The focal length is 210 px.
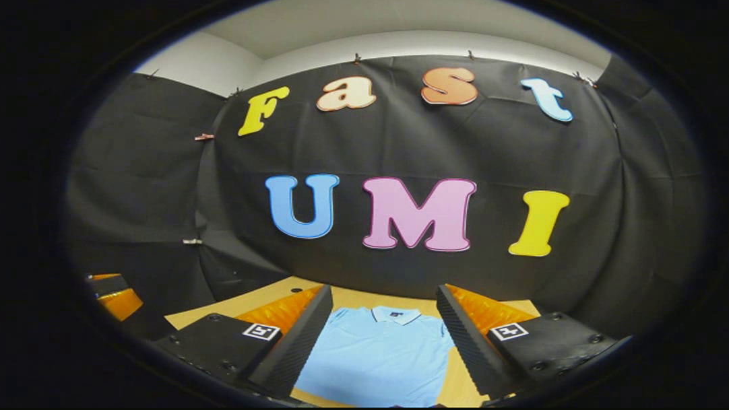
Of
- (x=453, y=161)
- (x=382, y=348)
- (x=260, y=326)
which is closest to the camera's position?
(x=260, y=326)

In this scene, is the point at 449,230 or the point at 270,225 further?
the point at 270,225

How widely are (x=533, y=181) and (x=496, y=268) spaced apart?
0.385 metres

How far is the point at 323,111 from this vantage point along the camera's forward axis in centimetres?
72.4

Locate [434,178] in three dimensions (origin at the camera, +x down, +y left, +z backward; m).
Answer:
(-0.100, -0.221, -0.624)

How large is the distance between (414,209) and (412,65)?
649mm

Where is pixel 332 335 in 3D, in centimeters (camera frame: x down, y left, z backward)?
(46.9, 11.6, -51.3)

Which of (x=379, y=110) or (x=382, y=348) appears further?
(x=379, y=110)

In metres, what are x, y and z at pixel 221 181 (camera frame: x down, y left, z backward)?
(-0.137, 0.692, -0.773)

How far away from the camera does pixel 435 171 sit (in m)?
0.619

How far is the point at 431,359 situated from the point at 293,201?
0.816 meters

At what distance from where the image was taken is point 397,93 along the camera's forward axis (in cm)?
62.9

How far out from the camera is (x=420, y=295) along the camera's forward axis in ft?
2.332

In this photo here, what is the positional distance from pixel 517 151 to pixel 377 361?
859mm

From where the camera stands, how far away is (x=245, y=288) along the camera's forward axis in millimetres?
832

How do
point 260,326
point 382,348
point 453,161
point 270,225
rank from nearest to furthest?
point 260,326 < point 382,348 < point 453,161 < point 270,225

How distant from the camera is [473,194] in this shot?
0.587 metres

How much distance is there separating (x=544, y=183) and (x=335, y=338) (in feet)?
3.005

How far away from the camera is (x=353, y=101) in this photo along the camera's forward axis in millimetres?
690

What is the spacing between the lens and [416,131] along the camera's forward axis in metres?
0.621

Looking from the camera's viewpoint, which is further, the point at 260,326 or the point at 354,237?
the point at 354,237

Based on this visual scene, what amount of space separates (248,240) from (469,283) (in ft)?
3.264

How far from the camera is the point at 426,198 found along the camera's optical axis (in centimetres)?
64.1
